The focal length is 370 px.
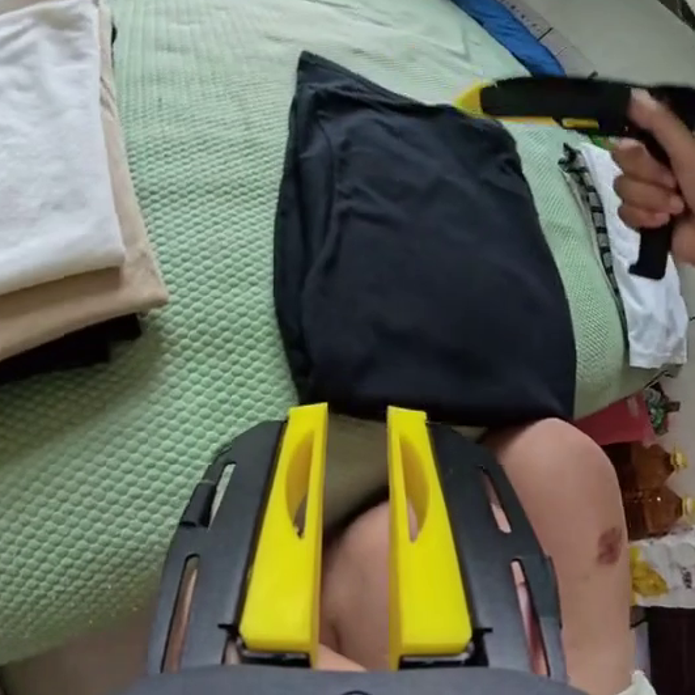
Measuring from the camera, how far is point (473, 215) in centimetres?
43.2

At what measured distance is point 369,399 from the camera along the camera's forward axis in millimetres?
287

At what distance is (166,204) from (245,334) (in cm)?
13.1

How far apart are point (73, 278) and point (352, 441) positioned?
0.738 feet

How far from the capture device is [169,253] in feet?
0.863

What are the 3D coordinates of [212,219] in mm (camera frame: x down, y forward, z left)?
(-109, 290, 110)

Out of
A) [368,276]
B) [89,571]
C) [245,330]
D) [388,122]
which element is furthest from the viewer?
[388,122]

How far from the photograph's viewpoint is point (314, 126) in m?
0.375

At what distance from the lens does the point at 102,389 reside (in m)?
0.217

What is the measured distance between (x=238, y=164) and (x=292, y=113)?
4.53 inches

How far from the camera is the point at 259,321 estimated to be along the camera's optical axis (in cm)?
27.7

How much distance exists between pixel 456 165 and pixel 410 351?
306 mm

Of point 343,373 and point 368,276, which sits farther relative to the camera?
point 368,276

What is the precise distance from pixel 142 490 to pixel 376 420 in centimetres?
18.3

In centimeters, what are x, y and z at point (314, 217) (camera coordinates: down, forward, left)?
(-12.1, 33.6, 3.0)

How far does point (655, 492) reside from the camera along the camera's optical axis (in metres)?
1.073

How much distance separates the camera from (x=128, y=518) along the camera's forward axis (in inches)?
7.72

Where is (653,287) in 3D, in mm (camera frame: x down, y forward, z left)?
(-143, 541, -559)

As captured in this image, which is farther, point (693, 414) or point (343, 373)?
point (693, 414)

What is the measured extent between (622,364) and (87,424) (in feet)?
2.470

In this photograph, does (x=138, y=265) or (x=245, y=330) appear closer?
(x=138, y=265)

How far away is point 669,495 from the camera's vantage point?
41.16 inches

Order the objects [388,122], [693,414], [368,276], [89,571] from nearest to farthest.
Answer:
1. [89,571]
2. [368,276]
3. [388,122]
4. [693,414]
